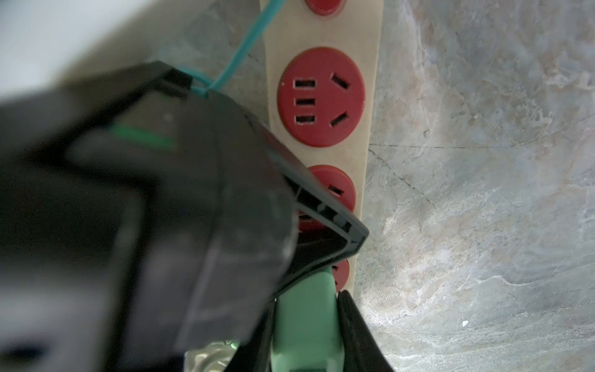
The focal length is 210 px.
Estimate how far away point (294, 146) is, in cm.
9.6
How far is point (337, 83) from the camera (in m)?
0.087
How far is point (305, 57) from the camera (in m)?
0.082
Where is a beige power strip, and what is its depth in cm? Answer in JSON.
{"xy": [298, 31], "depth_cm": 8.0}
